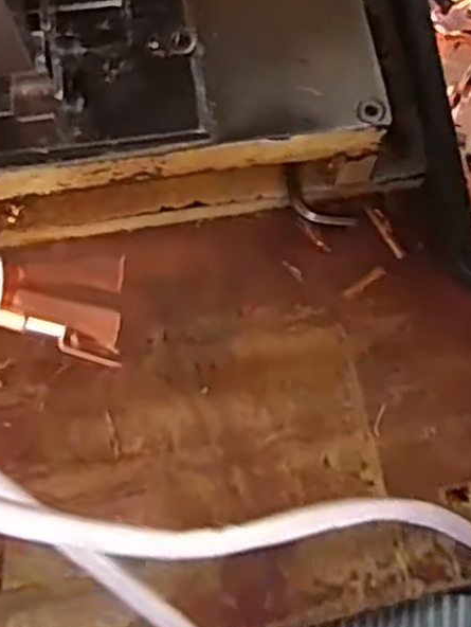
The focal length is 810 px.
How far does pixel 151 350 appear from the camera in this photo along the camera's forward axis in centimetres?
38.6

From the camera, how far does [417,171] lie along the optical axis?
38.4 centimetres

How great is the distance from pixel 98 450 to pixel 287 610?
4.03 inches

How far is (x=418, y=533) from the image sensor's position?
1.213ft

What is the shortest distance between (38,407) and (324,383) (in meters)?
0.129

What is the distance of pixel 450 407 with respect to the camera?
381mm

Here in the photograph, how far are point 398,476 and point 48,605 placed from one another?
15.6 cm

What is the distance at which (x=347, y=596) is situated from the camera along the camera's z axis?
36.6cm

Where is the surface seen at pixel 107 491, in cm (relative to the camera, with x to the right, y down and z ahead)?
(-5.5, 7.4, 37.5)

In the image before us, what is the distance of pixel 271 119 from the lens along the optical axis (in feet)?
1.051

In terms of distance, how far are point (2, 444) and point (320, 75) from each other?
213 millimetres

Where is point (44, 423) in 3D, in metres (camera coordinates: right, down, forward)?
(-0.085, 0.046, 0.381)

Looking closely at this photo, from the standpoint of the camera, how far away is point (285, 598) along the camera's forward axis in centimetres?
36.7

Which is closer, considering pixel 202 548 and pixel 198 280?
pixel 202 548

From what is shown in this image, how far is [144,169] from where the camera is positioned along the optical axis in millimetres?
330

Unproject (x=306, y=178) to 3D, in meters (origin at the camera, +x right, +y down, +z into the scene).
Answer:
(0.034, -0.066, 0.387)

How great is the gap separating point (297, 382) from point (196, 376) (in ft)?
0.152

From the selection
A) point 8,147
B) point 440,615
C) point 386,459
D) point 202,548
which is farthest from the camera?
point 440,615

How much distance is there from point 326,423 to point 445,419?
0.176 ft

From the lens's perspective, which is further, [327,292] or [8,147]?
[327,292]

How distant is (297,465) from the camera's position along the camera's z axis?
14.82 inches

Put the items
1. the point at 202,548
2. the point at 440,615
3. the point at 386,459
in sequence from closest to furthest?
the point at 202,548, the point at 386,459, the point at 440,615
